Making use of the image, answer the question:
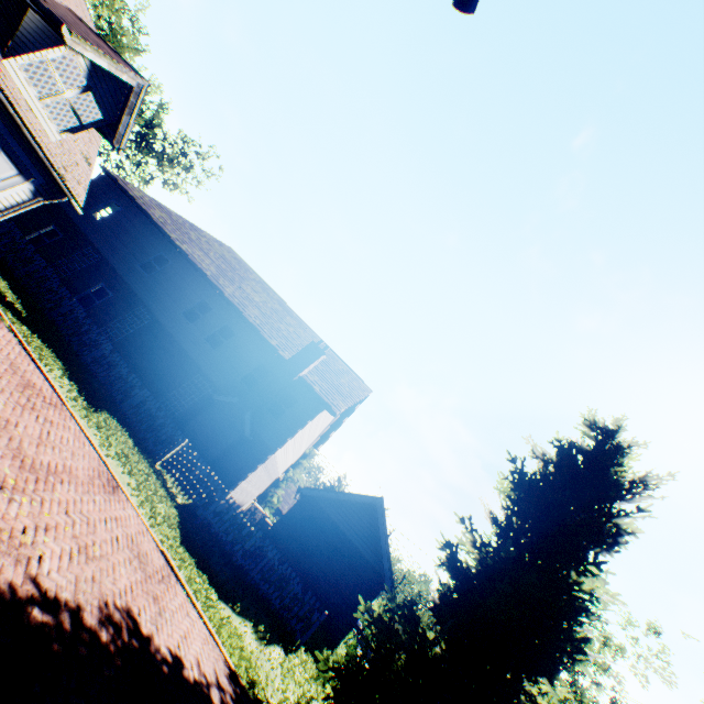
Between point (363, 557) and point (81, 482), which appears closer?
point (81, 482)

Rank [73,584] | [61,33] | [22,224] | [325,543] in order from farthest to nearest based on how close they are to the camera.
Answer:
1. [22,224]
2. [325,543]
3. [61,33]
4. [73,584]

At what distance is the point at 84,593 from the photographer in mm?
4953

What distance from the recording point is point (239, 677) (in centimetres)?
791

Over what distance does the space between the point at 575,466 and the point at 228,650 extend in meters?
11.7

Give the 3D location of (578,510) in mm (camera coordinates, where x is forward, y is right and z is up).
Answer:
(10859, 6974, -4904)

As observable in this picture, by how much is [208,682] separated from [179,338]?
15058mm

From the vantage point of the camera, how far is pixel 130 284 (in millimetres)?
19188

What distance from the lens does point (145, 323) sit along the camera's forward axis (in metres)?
18.4

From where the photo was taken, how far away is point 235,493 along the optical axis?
17.0m

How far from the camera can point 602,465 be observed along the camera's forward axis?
11805mm

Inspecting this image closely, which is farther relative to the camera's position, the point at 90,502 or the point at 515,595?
the point at 515,595

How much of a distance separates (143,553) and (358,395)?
15177mm

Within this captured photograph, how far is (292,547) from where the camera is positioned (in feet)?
50.1

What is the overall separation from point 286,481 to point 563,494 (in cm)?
3358

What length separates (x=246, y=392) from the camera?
17156mm

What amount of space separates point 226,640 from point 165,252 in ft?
62.3

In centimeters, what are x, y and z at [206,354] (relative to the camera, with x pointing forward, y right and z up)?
(1823, -755, -14)

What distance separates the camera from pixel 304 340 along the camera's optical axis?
22.7 m

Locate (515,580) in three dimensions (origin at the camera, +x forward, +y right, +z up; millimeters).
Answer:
(10047, 4662, -6515)

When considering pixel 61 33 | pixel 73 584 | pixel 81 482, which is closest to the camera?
pixel 73 584

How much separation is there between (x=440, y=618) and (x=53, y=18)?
754 inches
